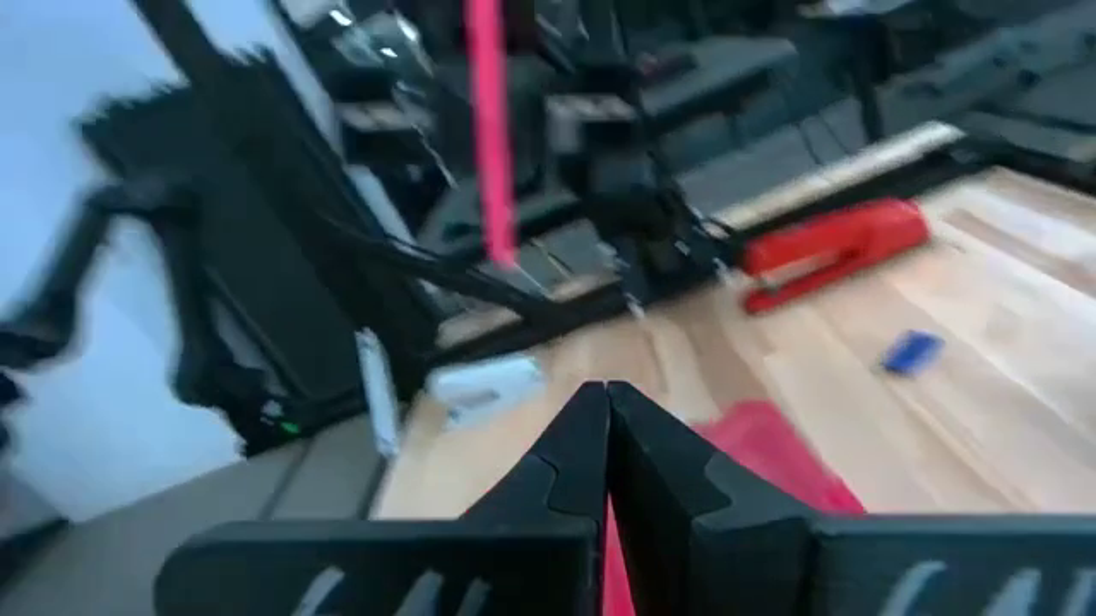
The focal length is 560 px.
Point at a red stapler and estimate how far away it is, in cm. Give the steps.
Pixel: (850, 238)
Endpoints: (755, 277), (919, 207)
Span in pixels = √((919 - 755)² + (277 - 207)²) = 178 px
Actual span ≈ 16.2 cm
Depth = focal length · actual span / span in pixels = 560 · 16.2 / 178 = 51.0 cm
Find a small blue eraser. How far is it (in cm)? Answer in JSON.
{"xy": [915, 351], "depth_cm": 41.3}
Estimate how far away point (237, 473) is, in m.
2.564
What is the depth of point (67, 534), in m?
2.753
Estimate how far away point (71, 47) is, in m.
2.500
